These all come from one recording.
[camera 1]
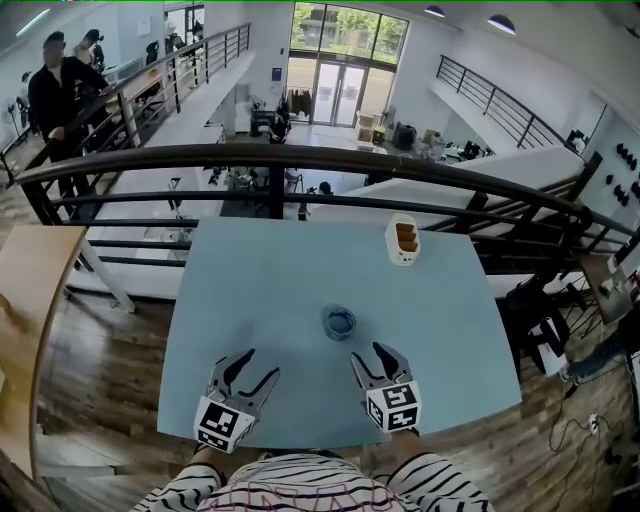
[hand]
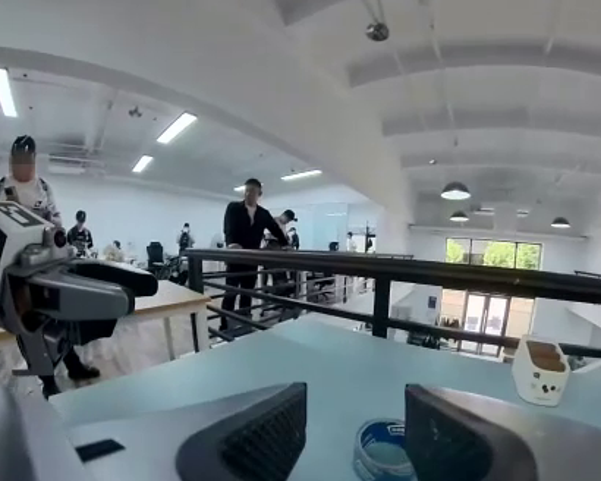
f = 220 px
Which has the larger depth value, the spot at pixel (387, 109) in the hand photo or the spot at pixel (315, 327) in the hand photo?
Farther: the spot at pixel (387, 109) in the hand photo
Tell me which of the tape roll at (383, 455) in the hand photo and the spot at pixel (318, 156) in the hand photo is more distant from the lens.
The spot at pixel (318, 156) in the hand photo is more distant.
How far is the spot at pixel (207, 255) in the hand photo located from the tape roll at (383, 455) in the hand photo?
145 centimeters or so.
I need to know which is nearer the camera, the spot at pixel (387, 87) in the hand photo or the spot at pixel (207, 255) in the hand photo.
Going with the spot at pixel (207, 255) in the hand photo.
